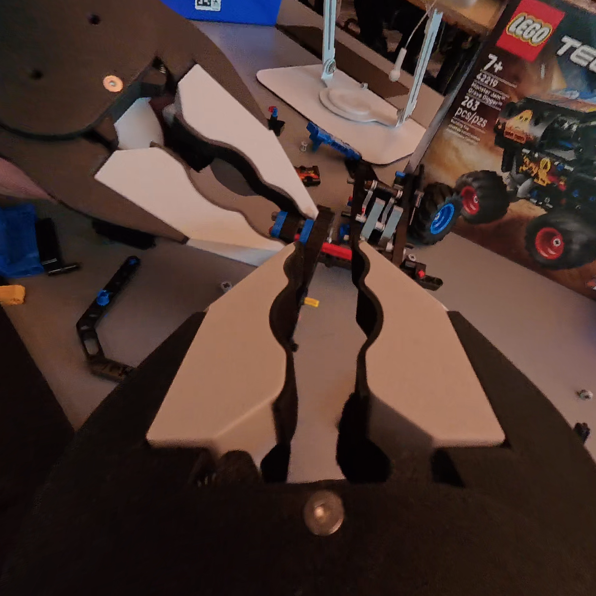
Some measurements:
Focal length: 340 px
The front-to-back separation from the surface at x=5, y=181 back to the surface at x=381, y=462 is 4 cm.
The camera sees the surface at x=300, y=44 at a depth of 55 cm.
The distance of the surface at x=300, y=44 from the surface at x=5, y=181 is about 56 cm.
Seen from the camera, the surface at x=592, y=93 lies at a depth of 21 cm.
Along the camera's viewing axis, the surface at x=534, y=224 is 30 cm out.
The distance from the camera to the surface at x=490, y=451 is 6 cm.
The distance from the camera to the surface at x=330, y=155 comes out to 37 cm.
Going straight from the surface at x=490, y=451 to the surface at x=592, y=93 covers 29 cm.
